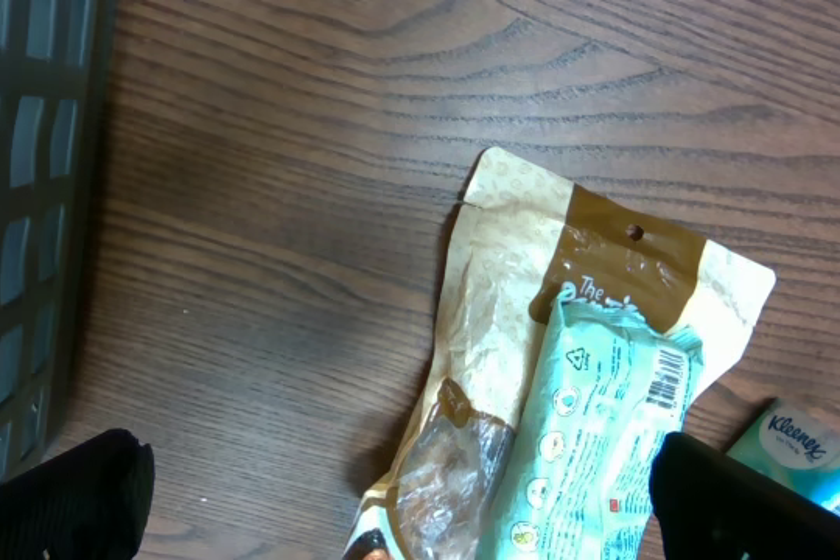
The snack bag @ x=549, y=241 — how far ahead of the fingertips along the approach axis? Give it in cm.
12.9 cm

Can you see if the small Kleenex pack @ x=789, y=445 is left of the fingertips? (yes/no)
no

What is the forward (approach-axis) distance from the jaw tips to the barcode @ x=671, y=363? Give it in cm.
10.6 cm

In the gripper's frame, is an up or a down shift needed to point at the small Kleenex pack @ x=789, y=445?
down

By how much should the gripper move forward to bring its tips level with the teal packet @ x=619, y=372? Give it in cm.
9.7 cm

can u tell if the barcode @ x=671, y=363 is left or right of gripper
right

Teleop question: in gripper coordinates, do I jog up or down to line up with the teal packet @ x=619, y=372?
down

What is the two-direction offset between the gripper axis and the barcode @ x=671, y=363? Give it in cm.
right 12.2 cm; down 5.3 cm

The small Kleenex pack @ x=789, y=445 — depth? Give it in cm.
23.2 cm

